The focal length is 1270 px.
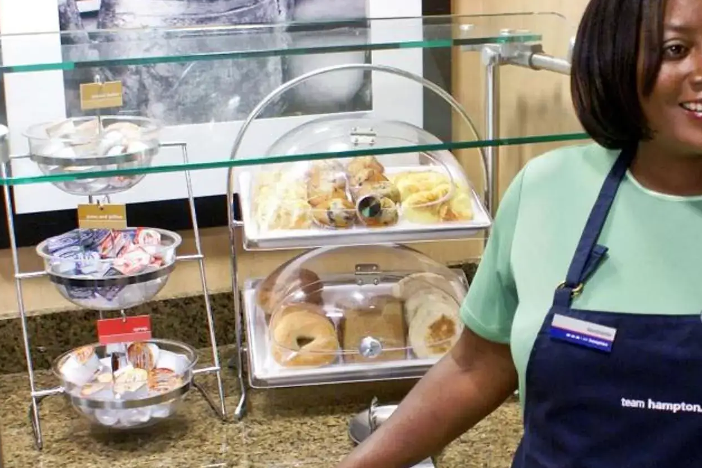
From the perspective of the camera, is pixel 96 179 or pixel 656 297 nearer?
pixel 656 297

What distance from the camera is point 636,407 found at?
1411 millimetres

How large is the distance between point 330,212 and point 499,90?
33cm

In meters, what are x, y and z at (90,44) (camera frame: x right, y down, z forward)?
(-0.38, -0.28, 1.99)

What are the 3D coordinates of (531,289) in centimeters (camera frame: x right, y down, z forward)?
(22, 7, 151)

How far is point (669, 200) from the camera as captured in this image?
4.80ft

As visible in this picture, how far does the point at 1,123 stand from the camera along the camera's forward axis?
1759 mm

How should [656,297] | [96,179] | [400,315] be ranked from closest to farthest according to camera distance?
1. [656,297]
2. [96,179]
3. [400,315]

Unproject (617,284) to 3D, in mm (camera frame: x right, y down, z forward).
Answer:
(309, 58, 1452)

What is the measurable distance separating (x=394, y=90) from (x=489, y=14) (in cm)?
50

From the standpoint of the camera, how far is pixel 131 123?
5.87ft

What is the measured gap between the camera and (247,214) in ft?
6.78

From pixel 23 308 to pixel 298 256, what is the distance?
0.48 meters

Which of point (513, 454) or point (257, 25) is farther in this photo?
point (257, 25)

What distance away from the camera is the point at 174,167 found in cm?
167

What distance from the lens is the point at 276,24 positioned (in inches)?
94.0

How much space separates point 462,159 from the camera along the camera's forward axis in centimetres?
258

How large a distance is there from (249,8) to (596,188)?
107cm

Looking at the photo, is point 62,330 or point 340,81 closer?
point 340,81

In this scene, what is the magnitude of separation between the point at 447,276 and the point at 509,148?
1.42 feet

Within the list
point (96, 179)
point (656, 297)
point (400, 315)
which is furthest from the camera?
point (400, 315)

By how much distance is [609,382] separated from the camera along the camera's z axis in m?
1.42

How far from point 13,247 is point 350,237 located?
531 mm
